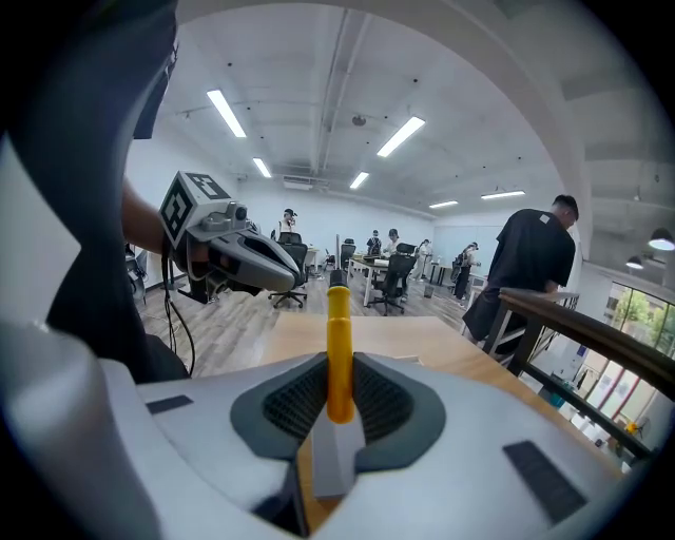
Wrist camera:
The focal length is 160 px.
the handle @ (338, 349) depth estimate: 0.11 m.
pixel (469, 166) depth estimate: 2.93 m.
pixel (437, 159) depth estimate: 3.11 m.
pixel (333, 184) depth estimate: 4.92 m.
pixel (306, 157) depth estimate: 3.74 m.
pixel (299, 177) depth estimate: 4.44 m.
